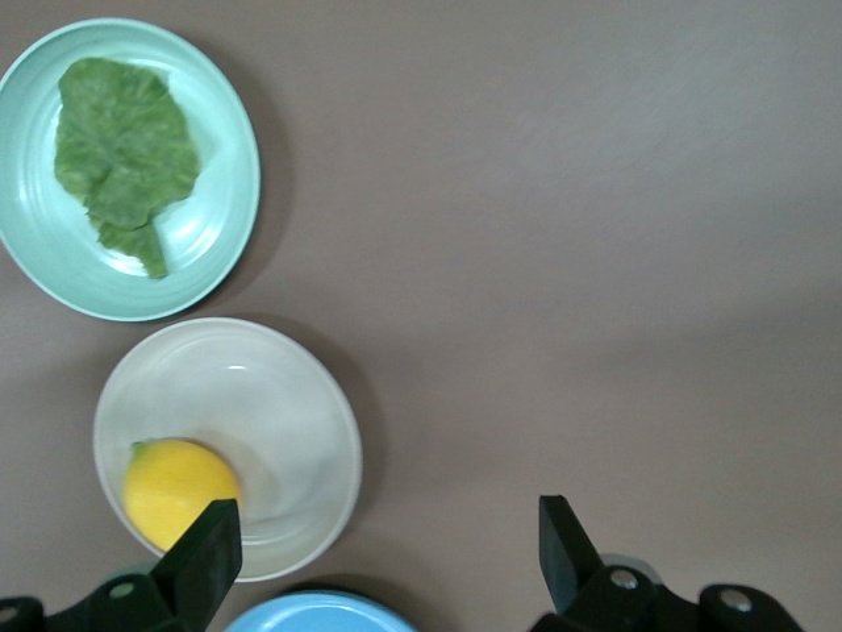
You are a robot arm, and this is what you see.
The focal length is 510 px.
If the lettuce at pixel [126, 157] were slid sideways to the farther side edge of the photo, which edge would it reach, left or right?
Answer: right
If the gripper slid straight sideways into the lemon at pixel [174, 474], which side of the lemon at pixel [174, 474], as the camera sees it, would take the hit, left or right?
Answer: right
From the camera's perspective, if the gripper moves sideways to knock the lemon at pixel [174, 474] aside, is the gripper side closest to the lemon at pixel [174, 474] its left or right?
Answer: left
